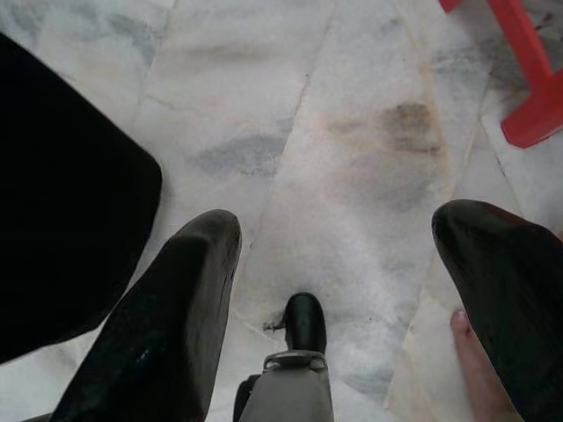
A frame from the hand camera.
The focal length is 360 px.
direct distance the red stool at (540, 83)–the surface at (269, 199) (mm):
476
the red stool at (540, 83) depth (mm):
542
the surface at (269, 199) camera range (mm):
677
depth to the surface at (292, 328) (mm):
595
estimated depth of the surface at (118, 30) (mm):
734
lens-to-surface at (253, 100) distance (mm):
687
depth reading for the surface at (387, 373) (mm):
622
